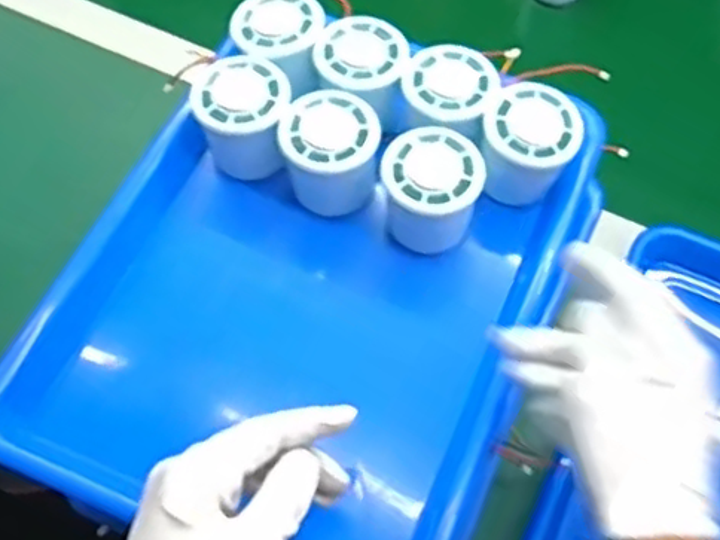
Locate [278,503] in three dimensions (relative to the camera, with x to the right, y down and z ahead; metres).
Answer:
(-0.034, 0.099, 0.378)

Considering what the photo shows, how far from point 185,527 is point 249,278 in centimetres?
20.9

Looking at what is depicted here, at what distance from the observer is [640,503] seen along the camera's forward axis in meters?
0.360

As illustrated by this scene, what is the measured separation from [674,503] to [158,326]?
1.031 ft

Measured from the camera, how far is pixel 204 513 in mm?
368

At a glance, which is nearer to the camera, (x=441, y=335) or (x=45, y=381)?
(x=45, y=381)

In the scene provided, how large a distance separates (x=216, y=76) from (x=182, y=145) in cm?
5.0

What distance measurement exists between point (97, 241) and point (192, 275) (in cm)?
6.3

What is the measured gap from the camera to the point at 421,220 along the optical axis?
0.540 metres

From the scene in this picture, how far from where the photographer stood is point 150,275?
1.760ft

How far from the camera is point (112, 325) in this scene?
530 mm

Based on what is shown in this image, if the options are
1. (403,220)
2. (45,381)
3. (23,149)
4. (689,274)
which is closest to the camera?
(45,381)

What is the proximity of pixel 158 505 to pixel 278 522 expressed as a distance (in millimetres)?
50

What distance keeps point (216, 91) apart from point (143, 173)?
0.067m

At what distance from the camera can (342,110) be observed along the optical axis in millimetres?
509

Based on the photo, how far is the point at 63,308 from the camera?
49.4cm

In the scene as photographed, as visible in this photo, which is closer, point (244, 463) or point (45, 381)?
point (244, 463)

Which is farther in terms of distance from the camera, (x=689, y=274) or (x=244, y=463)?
(x=689, y=274)

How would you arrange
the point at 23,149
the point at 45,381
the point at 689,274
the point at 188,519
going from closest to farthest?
the point at 188,519
the point at 45,381
the point at 689,274
the point at 23,149

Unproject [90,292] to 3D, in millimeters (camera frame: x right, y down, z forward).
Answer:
(-152, 12, 505)

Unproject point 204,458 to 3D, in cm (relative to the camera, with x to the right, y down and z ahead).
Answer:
(-6.6, 8.0, 38.2)

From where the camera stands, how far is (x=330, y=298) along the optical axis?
0.546 metres

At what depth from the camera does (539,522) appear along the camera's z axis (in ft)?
1.808
